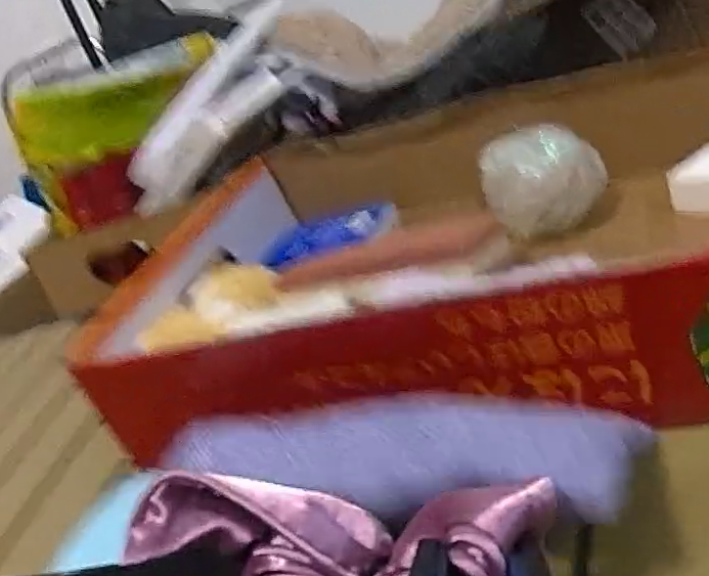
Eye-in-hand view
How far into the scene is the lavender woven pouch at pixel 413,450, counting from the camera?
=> Its depth is about 7.4 inches.
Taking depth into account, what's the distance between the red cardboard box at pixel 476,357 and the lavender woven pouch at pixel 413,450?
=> About 2.4 inches.
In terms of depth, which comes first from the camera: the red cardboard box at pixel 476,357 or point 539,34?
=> The red cardboard box at pixel 476,357 is closer.
